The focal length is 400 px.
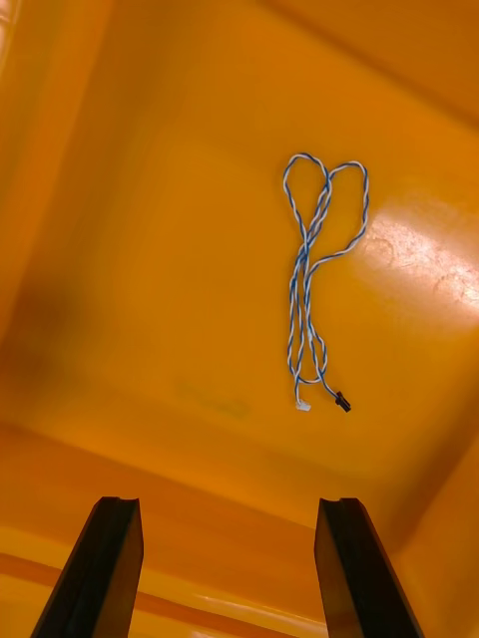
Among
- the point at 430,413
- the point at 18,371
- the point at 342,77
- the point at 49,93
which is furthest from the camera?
the point at 430,413

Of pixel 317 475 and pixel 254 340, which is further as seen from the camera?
pixel 317 475

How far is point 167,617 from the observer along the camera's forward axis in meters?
0.205

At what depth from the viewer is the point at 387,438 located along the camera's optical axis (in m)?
0.258

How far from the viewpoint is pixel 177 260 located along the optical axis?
8.57 inches

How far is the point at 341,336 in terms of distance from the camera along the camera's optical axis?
0.236 meters

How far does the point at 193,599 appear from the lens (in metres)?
0.201

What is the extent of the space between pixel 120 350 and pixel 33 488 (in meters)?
0.086

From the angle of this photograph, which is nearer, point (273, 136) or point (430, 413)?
point (273, 136)

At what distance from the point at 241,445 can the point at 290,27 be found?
0.233 m

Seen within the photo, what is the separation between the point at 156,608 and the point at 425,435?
192 millimetres

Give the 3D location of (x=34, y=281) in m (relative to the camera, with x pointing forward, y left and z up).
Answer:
(0.216, 0.109, 0.020)

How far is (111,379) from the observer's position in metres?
0.234

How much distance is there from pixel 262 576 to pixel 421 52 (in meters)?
0.293

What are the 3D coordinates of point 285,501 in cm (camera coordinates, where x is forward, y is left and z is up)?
(26.6, -3.7, -12.4)

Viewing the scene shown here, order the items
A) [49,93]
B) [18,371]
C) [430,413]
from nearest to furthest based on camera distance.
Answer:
1. [49,93]
2. [18,371]
3. [430,413]

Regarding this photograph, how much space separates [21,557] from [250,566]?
122mm

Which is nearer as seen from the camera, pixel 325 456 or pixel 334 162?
pixel 334 162

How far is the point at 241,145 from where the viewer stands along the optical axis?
0.667 feet

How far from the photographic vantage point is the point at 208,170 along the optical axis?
206 millimetres

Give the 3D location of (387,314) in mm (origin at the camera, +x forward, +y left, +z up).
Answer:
(234, -93, 2)

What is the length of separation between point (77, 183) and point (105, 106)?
0.134 feet

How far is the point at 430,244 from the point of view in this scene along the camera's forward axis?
22.4 cm
